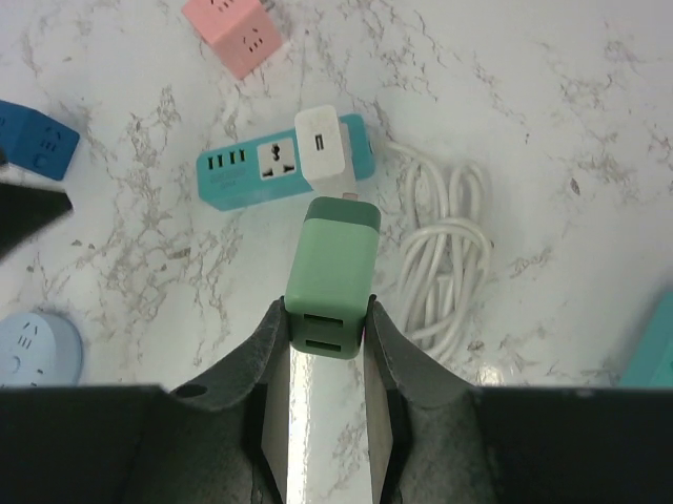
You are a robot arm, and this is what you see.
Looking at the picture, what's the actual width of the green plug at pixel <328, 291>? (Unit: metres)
0.025 m
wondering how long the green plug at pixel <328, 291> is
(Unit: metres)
0.055 m
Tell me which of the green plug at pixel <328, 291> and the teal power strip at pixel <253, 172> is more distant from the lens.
The teal power strip
